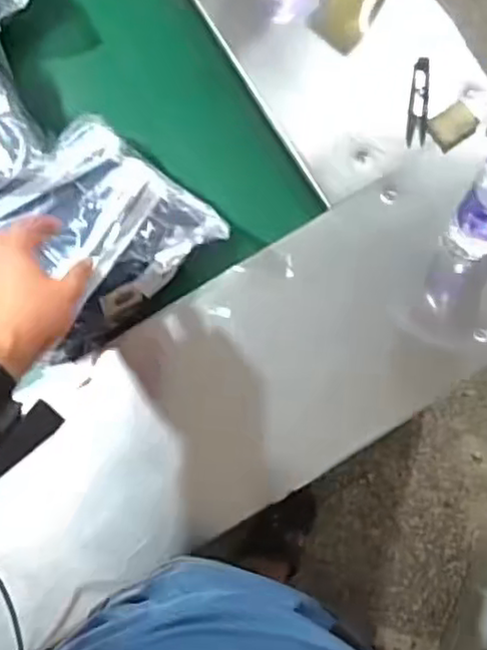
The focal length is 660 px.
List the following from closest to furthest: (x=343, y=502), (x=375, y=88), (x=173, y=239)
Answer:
(x=173, y=239) < (x=375, y=88) < (x=343, y=502)

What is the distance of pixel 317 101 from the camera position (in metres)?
0.79

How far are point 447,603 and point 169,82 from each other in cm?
111.9

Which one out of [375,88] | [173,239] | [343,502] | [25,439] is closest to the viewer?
[25,439]

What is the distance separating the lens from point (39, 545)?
0.69 meters

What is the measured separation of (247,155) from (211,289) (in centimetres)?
16.7

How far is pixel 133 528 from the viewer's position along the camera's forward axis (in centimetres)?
70.9

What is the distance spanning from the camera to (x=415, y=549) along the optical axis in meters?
1.33

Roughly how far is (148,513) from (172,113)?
1.507 feet

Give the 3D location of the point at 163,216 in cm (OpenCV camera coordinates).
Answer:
(-7.8, -10.8, 68.4)

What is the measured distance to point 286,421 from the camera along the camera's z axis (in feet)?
2.37

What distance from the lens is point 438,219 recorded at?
74.4 cm

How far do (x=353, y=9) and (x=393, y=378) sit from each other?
1.473 feet

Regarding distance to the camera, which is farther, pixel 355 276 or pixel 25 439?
pixel 355 276

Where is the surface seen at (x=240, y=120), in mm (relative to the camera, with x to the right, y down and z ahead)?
(-1, -237, 799)

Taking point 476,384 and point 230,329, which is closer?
point 230,329

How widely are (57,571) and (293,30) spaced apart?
0.67 meters

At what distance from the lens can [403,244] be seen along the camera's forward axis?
29.31 inches

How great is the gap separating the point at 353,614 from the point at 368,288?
843mm

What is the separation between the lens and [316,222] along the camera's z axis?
29.70 inches

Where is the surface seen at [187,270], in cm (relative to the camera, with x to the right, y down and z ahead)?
(-6.0, -5.9, 74.2)

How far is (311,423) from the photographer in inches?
28.36

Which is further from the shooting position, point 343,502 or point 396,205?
point 343,502
